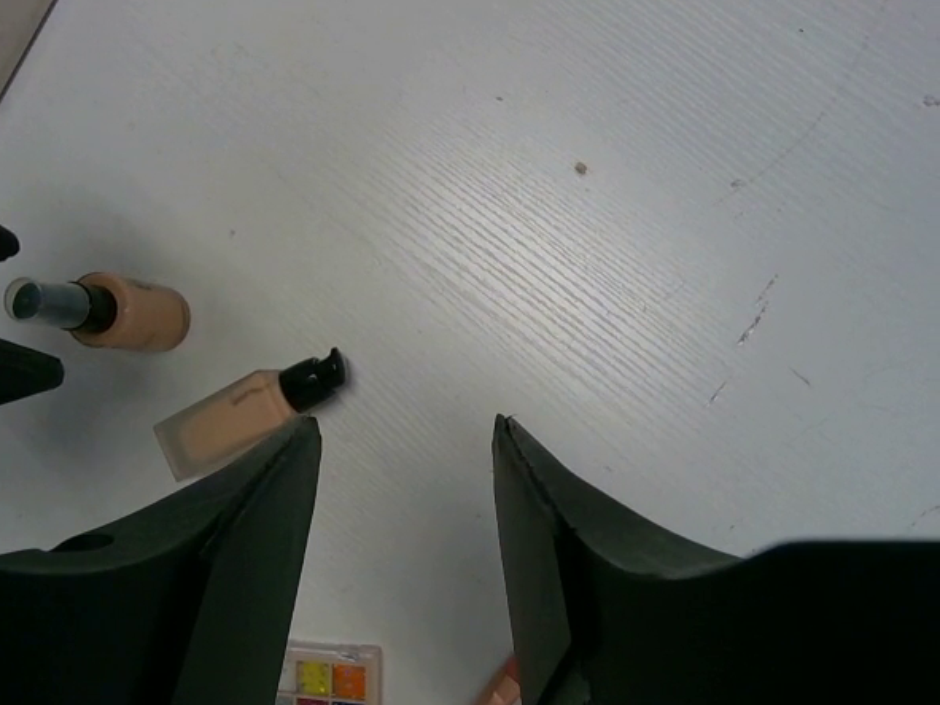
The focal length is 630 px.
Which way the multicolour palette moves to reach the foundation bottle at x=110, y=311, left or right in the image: left.
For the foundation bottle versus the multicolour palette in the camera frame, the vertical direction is up.
